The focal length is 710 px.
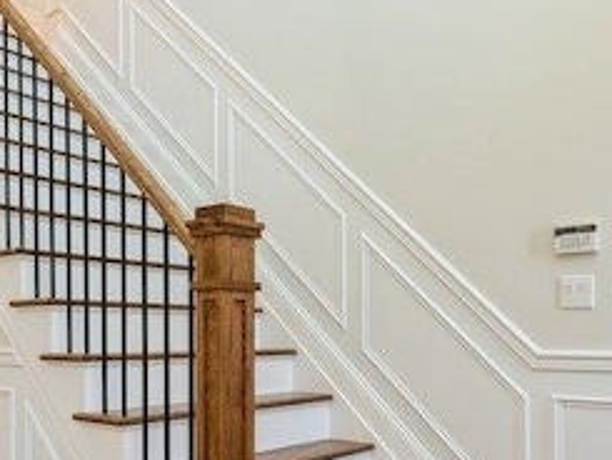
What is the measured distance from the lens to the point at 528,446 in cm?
239

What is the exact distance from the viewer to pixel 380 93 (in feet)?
9.78

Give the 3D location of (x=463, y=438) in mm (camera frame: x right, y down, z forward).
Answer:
(584, 775, 2541)

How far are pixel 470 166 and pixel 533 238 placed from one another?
0.37m

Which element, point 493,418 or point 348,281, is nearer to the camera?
point 493,418

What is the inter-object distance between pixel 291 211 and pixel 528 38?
121 cm

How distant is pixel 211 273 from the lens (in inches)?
72.9

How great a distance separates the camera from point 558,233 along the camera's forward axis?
2.42 meters

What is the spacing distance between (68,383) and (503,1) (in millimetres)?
2036

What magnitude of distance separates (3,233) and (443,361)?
177 centimetres

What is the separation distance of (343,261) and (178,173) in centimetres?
119

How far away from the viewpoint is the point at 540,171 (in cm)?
250

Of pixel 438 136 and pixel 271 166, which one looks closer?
pixel 438 136

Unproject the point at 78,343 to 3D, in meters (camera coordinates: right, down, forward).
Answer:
(-0.87, 0.45, 2.73)

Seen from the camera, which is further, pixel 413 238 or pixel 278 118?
pixel 278 118

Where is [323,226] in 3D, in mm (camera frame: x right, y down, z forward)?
(80, -3, 3100)

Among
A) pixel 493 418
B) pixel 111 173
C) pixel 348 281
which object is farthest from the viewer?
pixel 111 173

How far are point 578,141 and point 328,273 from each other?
1137mm

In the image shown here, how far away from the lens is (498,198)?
2.58 meters

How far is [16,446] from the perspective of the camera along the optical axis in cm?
264

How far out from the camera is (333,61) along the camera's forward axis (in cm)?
318

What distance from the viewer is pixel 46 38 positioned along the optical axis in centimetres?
477

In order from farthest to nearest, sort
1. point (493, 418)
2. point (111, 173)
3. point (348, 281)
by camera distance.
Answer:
point (111, 173)
point (348, 281)
point (493, 418)
